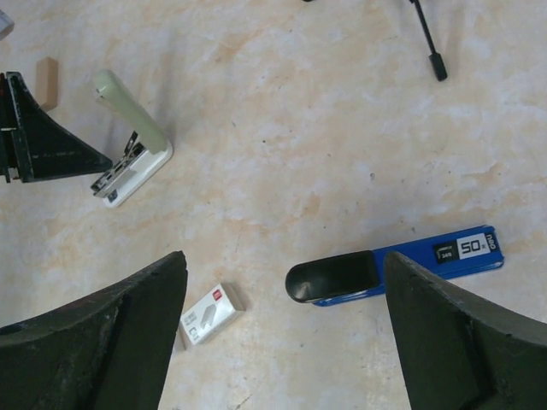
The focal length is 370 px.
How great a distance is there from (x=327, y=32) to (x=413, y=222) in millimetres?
204

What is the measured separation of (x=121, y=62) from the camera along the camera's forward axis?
0.49 m

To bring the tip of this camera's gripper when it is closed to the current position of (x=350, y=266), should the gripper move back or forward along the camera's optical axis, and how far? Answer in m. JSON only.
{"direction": "forward", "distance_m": 0.098}

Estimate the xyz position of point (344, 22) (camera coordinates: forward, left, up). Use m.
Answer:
(0.351, -0.068, 0.175)

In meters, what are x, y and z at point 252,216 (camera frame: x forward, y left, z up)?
(0.354, 0.019, -0.011)

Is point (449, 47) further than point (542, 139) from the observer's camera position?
Yes

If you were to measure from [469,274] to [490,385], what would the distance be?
0.22 m

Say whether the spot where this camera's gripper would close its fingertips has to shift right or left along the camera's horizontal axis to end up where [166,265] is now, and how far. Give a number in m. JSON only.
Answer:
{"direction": "left", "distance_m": 0.040}

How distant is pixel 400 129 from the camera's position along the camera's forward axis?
30.6 cm

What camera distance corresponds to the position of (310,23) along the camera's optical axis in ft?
1.21

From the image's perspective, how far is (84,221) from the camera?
45.9cm

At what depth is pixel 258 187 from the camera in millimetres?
358

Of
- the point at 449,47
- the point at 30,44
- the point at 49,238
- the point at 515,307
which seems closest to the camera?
the point at 515,307

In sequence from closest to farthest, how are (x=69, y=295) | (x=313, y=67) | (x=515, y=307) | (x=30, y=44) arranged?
(x=515, y=307)
(x=313, y=67)
(x=69, y=295)
(x=30, y=44)

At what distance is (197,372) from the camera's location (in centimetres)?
34.7

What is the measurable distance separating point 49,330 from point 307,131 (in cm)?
29.8

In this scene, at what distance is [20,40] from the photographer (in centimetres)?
61.3

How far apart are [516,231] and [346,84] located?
0.19 meters

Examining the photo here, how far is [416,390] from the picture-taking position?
10.6 cm

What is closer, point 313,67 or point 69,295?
point 313,67

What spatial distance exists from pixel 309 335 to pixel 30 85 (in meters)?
0.56

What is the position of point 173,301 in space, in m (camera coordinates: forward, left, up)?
(0.131, 0.035, -0.034)

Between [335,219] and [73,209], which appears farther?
[73,209]

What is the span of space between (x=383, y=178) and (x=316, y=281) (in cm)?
11.1

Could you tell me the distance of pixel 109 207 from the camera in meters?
0.44

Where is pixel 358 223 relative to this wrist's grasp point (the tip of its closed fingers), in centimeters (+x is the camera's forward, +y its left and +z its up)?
(15.8, -6.7, 0.6)

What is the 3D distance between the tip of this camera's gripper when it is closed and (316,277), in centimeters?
10.9
